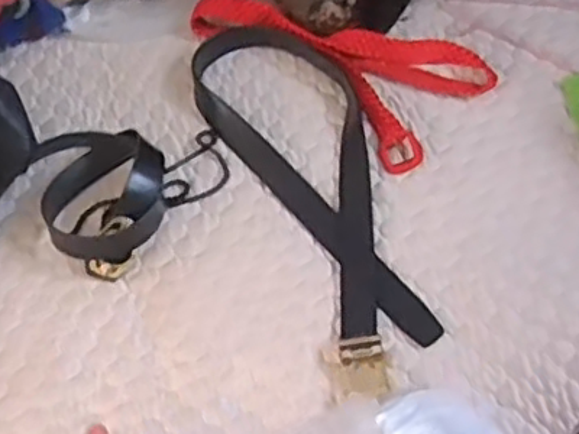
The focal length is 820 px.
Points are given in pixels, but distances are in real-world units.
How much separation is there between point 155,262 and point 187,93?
197 mm

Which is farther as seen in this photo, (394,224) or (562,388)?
(394,224)

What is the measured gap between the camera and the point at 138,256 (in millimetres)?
796

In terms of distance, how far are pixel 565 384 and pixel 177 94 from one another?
1.595 ft

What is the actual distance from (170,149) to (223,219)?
10.3 centimetres

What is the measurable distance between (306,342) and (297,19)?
14.19 inches

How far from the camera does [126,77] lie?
2.961 feet

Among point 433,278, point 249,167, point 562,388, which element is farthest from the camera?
point 249,167

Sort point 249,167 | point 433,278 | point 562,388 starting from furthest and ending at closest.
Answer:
point 249,167 → point 433,278 → point 562,388

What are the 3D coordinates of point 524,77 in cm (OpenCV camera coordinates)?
(24.8, -14.7, 85.8)

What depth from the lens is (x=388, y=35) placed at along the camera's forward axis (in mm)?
901

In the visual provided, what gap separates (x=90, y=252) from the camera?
30.50 inches

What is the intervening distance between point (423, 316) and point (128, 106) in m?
0.388

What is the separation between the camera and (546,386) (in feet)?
2.267

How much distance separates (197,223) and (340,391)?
8.68 inches

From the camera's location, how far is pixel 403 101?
855 mm

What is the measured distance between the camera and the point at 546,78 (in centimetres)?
85.5

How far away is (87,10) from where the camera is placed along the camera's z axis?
36.92 inches

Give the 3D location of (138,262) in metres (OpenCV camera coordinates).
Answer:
(-0.144, 0.044, 0.794)

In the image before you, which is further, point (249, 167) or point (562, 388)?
point (249, 167)

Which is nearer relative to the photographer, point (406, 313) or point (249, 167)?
point (406, 313)

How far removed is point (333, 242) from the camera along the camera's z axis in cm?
78.4

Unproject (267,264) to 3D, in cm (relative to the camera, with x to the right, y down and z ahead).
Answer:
(-2.1, 4.5, 78.3)
